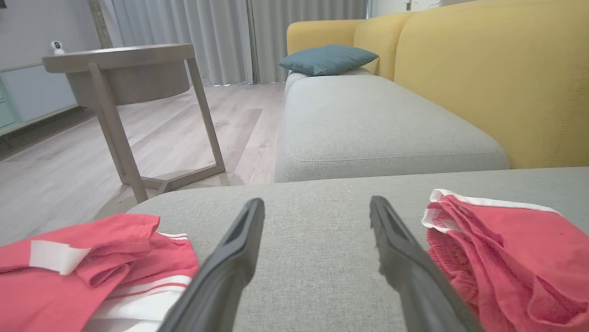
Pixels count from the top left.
Compute the norm of the vector from the teal pillow at (327, 58) to pixel (28, 171). Use centimetres. Digits only.
179.5
Estimate the true distance between the wooden side table at (123, 76) and pixel (425, 274). Use centimetres. Digits only.
99.2
Depth to the wooden side table at (123, 76), please. Use centimetres. Digits only.
84.2
